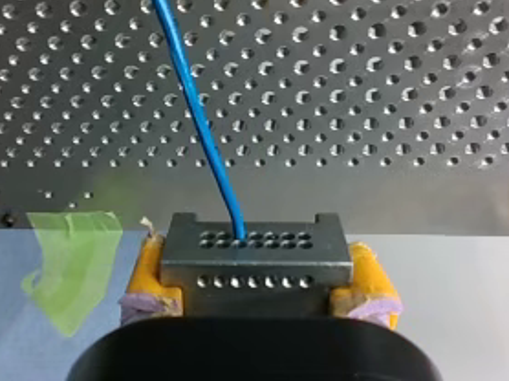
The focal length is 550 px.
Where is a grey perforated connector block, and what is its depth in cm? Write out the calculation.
Pixel: (268, 275)
Endpoints: (162, 265), (350, 265)
Apparent span = 350 - 162 = 188 px
True span ≈ 3.9 cm
Distance from the camera = focal length · true span / apparent span = 550 · 3.9 / 188 = 11.4 cm
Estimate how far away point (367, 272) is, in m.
0.120
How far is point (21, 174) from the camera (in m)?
0.391
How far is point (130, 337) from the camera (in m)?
0.081
